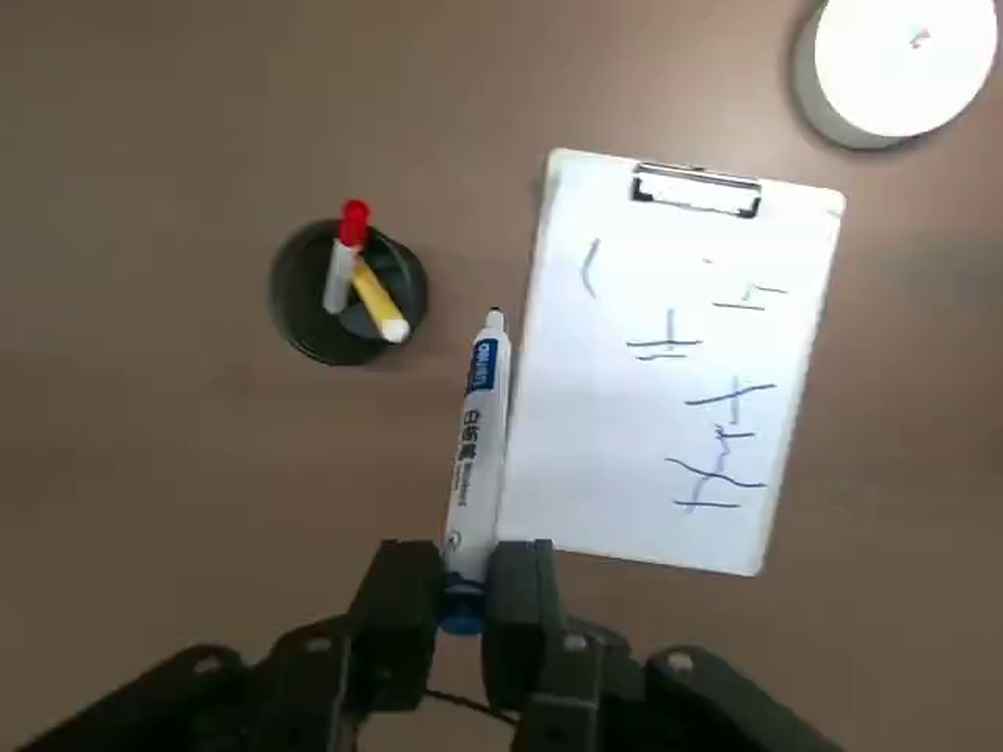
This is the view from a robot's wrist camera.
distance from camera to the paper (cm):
46.4
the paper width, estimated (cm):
21.9
